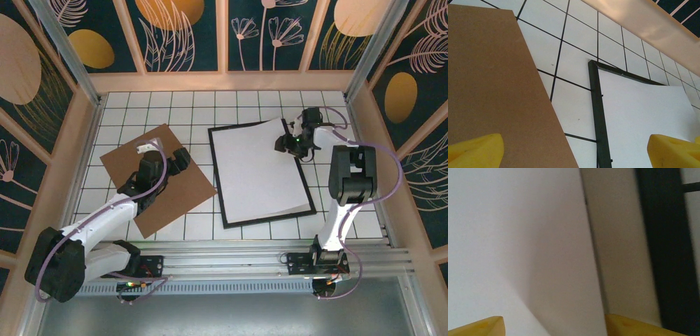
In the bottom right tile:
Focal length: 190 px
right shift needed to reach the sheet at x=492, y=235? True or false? false
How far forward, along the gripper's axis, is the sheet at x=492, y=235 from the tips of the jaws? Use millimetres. The forward distance from the fingertips along the approach axis to the sheet at x=492, y=235 is 71 millimetres.
